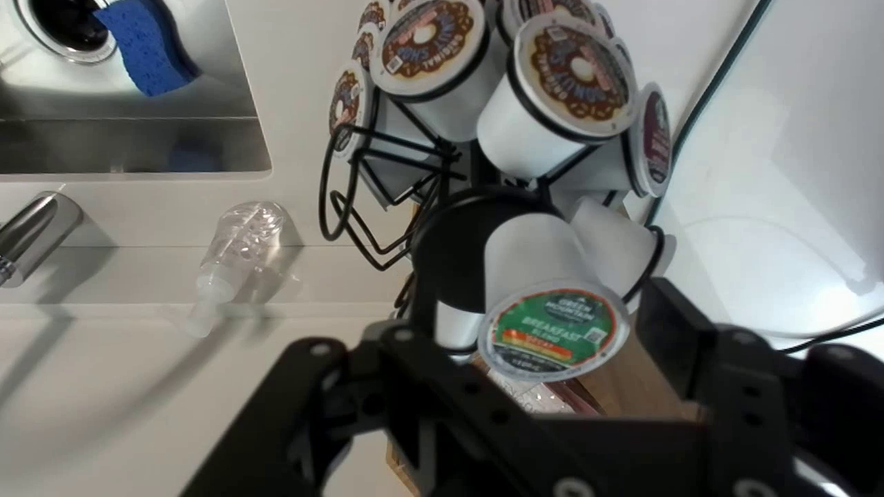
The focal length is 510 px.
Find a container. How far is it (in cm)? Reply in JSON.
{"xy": [560, 108], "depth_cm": 16.4}
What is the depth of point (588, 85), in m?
0.170
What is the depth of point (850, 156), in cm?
55.1
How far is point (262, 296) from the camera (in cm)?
58.1
